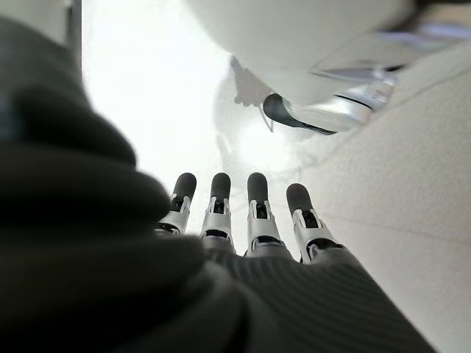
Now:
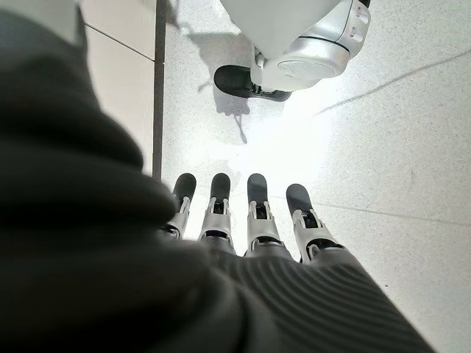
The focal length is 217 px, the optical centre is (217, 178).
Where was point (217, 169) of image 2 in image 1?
hidden
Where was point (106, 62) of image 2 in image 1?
out of view
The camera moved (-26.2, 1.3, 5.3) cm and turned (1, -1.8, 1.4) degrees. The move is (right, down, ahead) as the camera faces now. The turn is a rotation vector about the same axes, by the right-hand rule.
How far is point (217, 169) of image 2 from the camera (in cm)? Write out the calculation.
Same point in image 1: hidden, so can't triangulate
Estimated depth ~ 58.2 cm
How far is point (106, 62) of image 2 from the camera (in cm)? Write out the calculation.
Same point in image 1: out of view, so can't triangulate
Estimated depth ~ 34.4 cm
